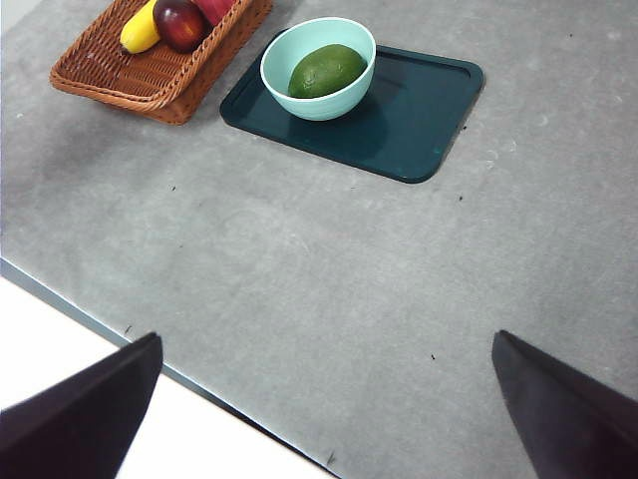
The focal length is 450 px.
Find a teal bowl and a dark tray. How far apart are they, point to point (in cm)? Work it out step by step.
Teal bowl: pixel (274, 60), depth ≈ 48.3 cm
Dark tray: pixel (419, 111), depth ≈ 47.3 cm
Gap in the image plane ≈ 16.3 cm
Depth gap = 48.3 - 47.3 = 1.0 cm
Straight-line distance = sqrt(gap in the image plane^2 + depth gap^2) = sqrt(16.3^2 + 1.0^2) = 16.3 cm
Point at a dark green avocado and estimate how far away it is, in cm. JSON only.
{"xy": [326, 70], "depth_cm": 46.2}
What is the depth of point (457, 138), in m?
0.45
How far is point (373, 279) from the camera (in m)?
0.39
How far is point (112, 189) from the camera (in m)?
0.51
